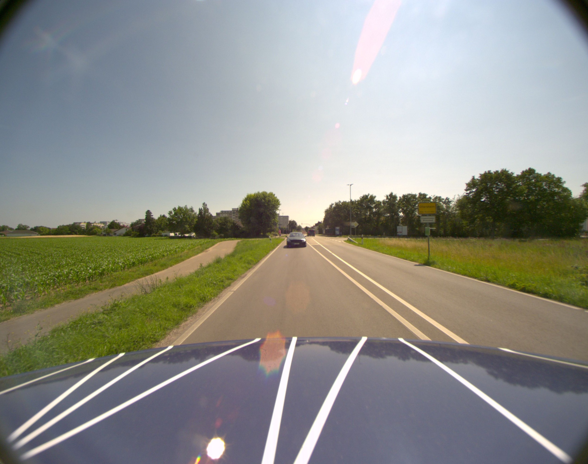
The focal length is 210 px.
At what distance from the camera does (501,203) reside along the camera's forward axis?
126 feet

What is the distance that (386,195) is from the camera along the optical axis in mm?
58370

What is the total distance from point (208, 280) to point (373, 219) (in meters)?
56.4

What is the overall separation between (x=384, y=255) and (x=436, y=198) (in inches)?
2241

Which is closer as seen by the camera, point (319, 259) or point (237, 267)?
point (237, 267)

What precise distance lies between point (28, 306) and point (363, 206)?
59571 millimetres

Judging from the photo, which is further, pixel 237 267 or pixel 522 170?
pixel 522 170

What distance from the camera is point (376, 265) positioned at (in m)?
9.72

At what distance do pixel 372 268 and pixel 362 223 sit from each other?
169ft

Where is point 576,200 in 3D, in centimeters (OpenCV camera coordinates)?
(5059, -607, 3711)

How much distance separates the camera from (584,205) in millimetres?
38008

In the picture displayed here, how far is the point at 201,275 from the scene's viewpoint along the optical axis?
24.5ft

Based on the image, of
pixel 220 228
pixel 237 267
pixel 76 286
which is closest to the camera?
pixel 237 267

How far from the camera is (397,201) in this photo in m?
58.4

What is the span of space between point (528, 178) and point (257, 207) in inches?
2372

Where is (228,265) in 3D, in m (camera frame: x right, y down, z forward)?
(-2.88, 1.32, 8.88)

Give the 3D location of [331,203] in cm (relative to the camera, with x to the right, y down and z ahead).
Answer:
(1316, -1132, 7543)

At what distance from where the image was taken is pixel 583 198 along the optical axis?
4205 centimetres

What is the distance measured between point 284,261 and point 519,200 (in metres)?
51.0

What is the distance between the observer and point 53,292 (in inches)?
330

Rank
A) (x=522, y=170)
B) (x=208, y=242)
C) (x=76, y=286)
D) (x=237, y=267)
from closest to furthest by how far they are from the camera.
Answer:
(x=237, y=267) < (x=76, y=286) < (x=208, y=242) < (x=522, y=170)

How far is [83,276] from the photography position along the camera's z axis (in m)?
9.66

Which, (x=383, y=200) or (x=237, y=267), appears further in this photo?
(x=383, y=200)
